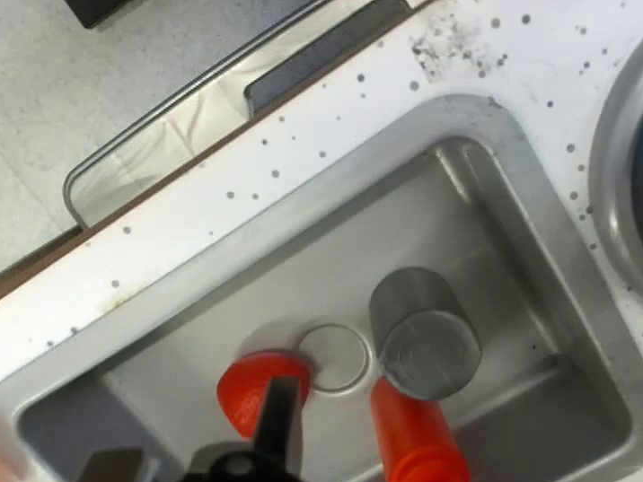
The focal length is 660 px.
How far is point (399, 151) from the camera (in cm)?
23.4
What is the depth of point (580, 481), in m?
0.291
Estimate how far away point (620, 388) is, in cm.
26.9
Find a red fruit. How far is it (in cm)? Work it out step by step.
Location: (241, 388)
Edges: (223, 411), (304, 360)
Size in the image = √((304 - 223)² + (411 - 360)²) = 96 px
True size ≈ 4.7 cm
Distance = focal length · true size / size in the image = 660 · 4.7 / 96 = 32.3 cm
